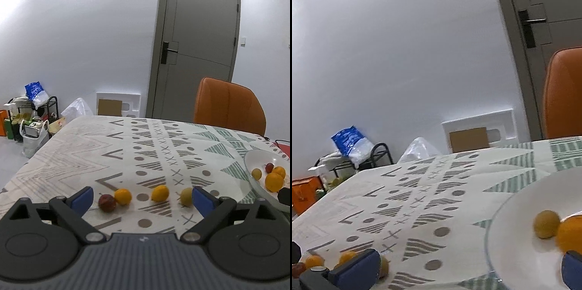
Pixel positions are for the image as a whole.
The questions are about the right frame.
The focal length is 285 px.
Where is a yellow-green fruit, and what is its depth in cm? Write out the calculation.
Pixel: (546, 224)
Endpoints: (541, 239), (551, 210)
Size in pixels = √((551 - 541)² + (239 - 210)²) = 31 px
Real size ≈ 2.8 cm
Depth = focal length × real size / size in pixels = 285 × 2.8 / 31 = 25.7 cm
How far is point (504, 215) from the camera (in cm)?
25.9
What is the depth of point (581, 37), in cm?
136.0
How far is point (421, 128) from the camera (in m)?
1.864
